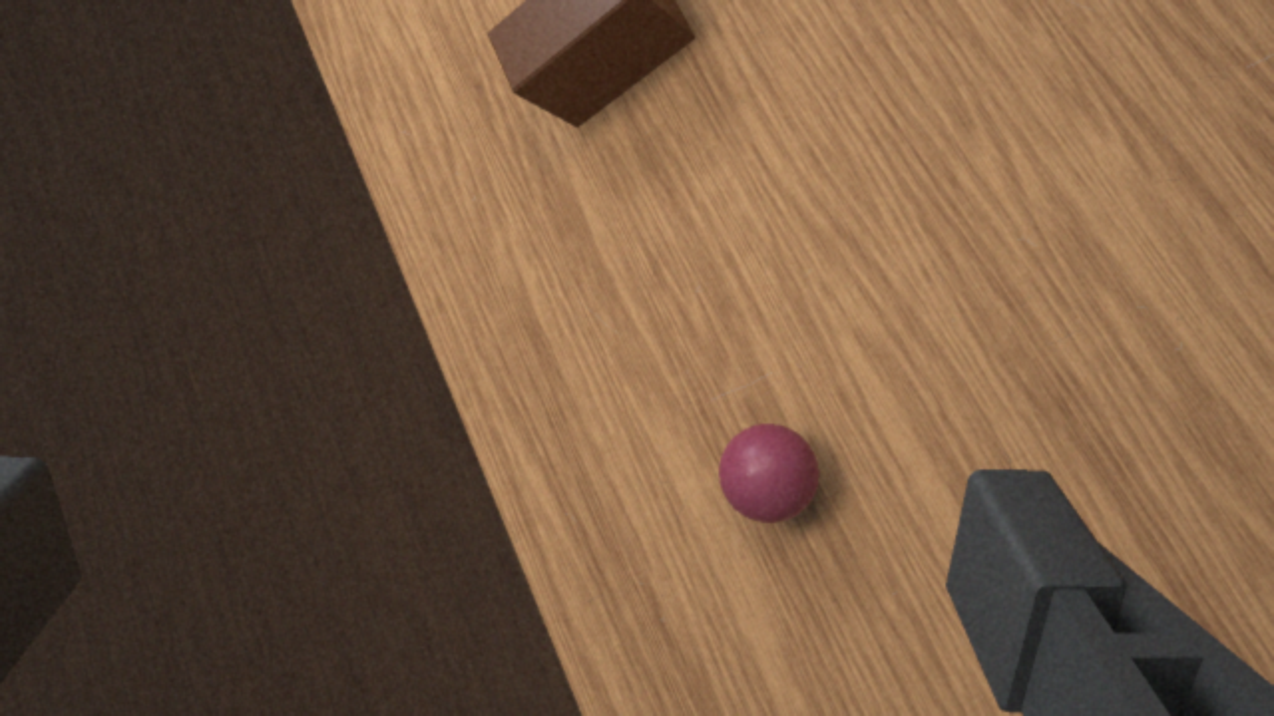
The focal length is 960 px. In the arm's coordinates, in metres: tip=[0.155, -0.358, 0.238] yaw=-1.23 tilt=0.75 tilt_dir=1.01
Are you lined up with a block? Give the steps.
Block: pixel (586, 50)
Where the gripper would land if lowered vertically: (1008, 470)
Error right in the image ~ -0.163 m
Error up in the image ~ 0.179 m
Image right, in the arm's axes = (cos(yaw), sin(yaw)) = (cos(-1.23), sin(-1.23)) = (0.334, -0.942)
Image up, in the arm's axes = (-sin(yaw), cos(yaw)) = (0.942, 0.334)
Move = error right * image right + error up * image up = -0.163 * (0.334, -0.942) + 0.179 * (0.942, 0.334) = (0.114, 0.213) m
Target = tip + move = (0.155, -0.358) + (0.114, 0.213) = (0.269, -0.145) m
Length of the move = sqrt(0.114**2 + 0.213**2) = 0.242 m
Lined up (within 0.02 m)? 0.242 >= 0.02, so no
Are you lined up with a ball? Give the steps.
Ball: pixel (769, 472)
Where the gripper would land if lowered vertically: (1008, 470)
Error right in the image ~ -0.081 m
Error up in the image ~ -0.001 m
Image right, in the arm's axes = (cos(yaw), sin(yaw)) = (cos(-1.23), sin(-1.23)) = (0.334, -0.942)
Image up, in the arm's axes = (-sin(yaw), cos(yaw)) = (0.942, 0.334)
Move = error right * image right + error up * image up = -0.081 * (0.334, -0.942) + (-0.001) * (0.942, 0.334) = (-0.028, 0.076) m
Target = tip + move = (0.155, -0.358) + (-0.028, 0.076) = (0.127, -0.282) m
Length of the move = sqrt((-0.028)**2 + 0.076**2) = 0.081 m
Lined up (within 0.02 m)? 0.081 >= 0.02, so no
